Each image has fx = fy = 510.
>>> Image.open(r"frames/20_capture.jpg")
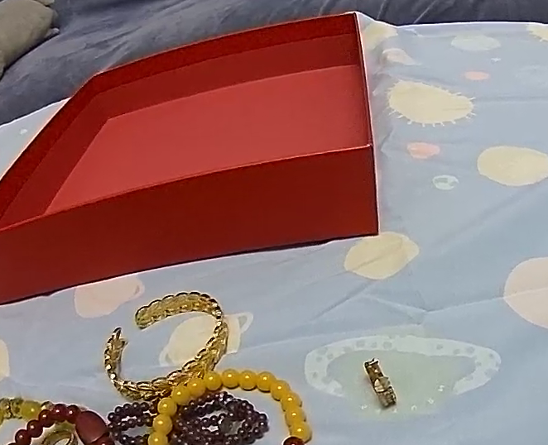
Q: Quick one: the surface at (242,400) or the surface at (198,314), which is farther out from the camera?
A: The surface at (198,314).
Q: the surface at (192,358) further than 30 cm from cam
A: No.
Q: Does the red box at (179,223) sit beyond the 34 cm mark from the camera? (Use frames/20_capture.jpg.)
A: No.
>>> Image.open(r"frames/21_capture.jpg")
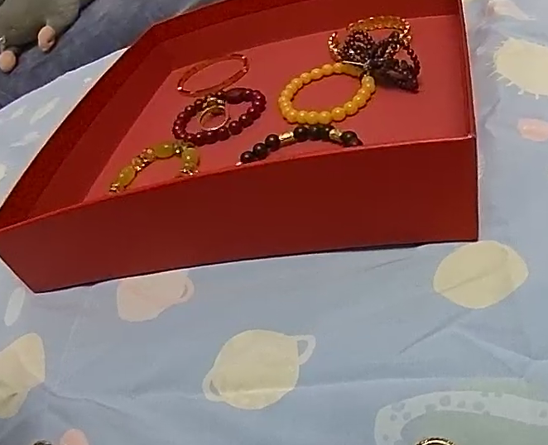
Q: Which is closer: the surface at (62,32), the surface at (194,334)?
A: The surface at (194,334).
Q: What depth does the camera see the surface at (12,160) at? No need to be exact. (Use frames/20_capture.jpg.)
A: 49 cm.
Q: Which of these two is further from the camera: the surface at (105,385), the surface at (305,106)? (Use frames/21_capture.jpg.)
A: The surface at (305,106).
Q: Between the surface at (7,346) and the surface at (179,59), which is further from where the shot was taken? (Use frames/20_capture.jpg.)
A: The surface at (179,59).
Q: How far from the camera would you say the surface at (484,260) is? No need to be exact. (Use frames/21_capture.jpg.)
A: 18 cm.
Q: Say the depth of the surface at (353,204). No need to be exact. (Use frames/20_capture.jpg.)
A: 24 cm.
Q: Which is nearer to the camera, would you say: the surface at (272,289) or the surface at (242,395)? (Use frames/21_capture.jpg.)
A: The surface at (242,395).
